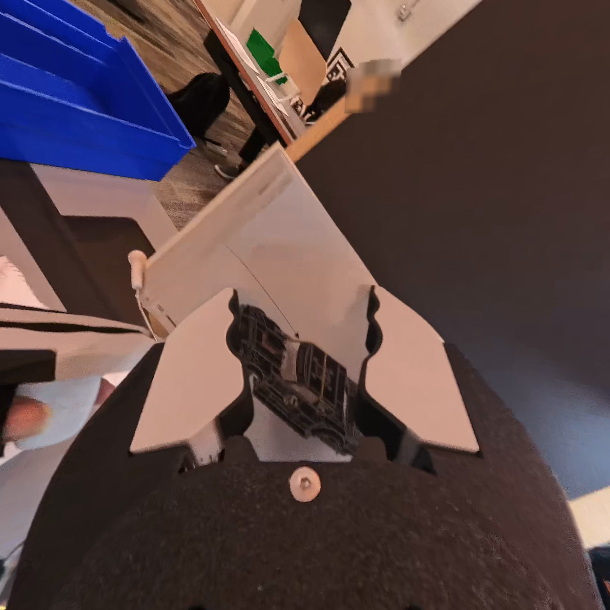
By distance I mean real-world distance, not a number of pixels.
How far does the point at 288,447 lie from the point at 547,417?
6.45 inches

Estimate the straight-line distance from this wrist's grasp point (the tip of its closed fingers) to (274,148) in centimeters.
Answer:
7.9

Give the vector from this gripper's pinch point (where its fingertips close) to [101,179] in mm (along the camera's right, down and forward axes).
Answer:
(-301, -177, 234)

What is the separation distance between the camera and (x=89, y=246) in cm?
31.9

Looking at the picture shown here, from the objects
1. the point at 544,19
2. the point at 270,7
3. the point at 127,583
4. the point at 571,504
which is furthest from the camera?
the point at 270,7

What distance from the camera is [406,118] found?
131mm

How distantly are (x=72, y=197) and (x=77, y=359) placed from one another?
0.336 metres

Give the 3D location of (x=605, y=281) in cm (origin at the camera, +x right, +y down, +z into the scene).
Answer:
(16.5, -1.3, 14.1)

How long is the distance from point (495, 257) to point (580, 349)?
7.8cm

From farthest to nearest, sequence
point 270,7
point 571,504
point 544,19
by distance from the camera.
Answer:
point 270,7 → point 571,504 → point 544,19

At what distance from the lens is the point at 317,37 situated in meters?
1.350

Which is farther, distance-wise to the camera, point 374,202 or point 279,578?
point 374,202

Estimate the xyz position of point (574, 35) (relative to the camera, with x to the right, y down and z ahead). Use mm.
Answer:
(123, -123, 117)

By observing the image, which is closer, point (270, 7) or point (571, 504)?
point (571, 504)

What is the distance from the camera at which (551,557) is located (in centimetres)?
4.4

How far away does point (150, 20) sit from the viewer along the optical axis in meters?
2.366

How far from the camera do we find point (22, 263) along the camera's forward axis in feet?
0.860

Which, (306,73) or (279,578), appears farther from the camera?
(306,73)

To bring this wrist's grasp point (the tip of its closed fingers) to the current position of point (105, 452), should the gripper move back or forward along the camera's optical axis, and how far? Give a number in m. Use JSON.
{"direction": "back", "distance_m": 0.086}

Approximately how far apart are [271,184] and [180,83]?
3.014 metres

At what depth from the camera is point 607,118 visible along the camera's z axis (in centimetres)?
12.3

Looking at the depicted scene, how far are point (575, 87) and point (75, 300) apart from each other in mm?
425

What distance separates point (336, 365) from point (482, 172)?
0.419 feet

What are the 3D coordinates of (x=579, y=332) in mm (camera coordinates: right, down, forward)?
(158, 16, 148)

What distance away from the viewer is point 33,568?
4.3cm

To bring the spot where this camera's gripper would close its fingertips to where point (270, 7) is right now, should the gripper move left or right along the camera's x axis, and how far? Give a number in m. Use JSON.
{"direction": "left", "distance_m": 0.481}

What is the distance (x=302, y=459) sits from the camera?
0.155m
